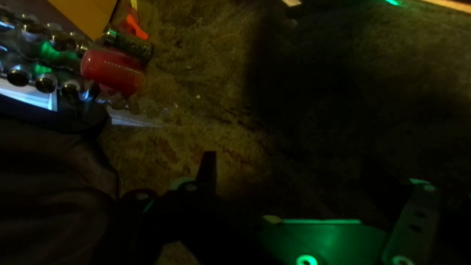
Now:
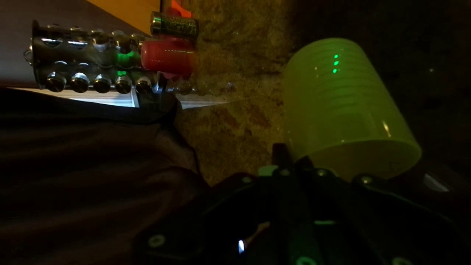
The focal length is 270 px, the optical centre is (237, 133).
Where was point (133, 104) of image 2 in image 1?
[50, 106]
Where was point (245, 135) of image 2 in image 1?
[183, 172]
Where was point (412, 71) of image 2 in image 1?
[344, 157]
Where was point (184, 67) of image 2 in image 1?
[127, 86]
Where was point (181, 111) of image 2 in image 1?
[111, 128]
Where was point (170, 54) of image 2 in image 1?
[116, 69]
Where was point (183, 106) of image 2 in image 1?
[112, 122]
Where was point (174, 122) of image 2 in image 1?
[99, 137]
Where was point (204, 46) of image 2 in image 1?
[155, 72]
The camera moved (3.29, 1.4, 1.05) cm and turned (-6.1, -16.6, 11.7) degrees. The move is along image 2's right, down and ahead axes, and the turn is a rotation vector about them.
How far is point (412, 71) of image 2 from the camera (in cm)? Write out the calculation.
In image 1: (344, 157)
Lens distortion: small
Corrected for the turn = (344, 157) rotated by (6.1, 16.6, -11.7) degrees = (449, 95)
Shift in x = 449 - 412 = 37 px
Pixels from centre = 449 - 237 = 212 px
Depth = (focal length * move right - pixels from centre * move ahead) / shift = (270 * 3.29 - 212 * 1.05) / 37 = (888.3 - 222.6) / 37 = 665.7 / 37 = 18.0 cm
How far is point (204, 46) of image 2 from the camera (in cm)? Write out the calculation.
In image 1: (155, 72)
Lens distortion: small
Corrected for the turn = (155, 72) rotated by (6.1, 16.6, -11.7) degrees = (221, 55)
Shift in x = 221 - 204 = 17 px
Pixels from centre = 221 - 237 = -16 px
Depth = (focal length * move right - pixels from centre * move ahead) / shift = (270 * 3.29 - (-16) * 1.05) / 17 = (888.3 - (-16.8)) / 17 = 905.1 / 17 = 53.2 cm
